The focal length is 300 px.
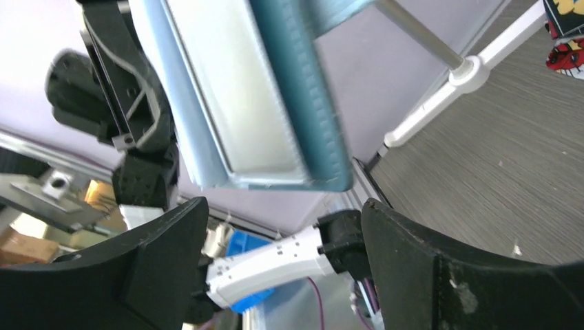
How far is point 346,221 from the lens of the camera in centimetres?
43.0

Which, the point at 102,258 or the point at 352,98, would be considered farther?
the point at 352,98

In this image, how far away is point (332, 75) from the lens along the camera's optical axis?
635 millimetres

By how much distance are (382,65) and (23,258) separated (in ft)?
13.882

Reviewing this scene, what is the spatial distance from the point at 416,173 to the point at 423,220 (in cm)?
9.3

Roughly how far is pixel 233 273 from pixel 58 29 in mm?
524

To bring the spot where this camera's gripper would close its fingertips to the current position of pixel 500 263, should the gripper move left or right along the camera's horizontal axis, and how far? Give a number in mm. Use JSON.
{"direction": "right", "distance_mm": 50}

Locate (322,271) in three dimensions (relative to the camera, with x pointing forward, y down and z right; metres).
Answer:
(0.426, 0.147, 0.049)

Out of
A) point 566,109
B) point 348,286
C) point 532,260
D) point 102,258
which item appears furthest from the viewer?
point 348,286

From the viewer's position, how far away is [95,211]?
716mm

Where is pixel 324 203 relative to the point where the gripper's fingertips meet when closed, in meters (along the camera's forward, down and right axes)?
(0.621, 0.073, 0.095)

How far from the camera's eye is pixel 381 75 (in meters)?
0.646

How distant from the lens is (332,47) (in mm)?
603

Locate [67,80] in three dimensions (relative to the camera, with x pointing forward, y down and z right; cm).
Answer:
(25.9, -7.8, -19.5)

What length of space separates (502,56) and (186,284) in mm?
561

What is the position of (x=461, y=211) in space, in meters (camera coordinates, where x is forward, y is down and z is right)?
(0.427, 0.062, 0.250)

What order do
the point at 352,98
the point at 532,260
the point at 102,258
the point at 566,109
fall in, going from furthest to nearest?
the point at 352,98, the point at 566,109, the point at 532,260, the point at 102,258

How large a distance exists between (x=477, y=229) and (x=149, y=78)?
426mm

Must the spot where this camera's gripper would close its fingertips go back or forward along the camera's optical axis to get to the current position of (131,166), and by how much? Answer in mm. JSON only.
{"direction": "forward", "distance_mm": 150}

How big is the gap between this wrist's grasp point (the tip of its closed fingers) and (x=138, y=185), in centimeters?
22.5

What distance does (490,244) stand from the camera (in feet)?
1.229

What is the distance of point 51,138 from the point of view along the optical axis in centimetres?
62.1

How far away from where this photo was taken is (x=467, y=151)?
46.0cm

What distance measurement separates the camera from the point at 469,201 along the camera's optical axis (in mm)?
423

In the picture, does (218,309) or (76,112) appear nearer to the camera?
(76,112)

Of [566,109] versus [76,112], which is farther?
[566,109]

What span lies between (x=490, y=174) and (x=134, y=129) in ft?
1.450
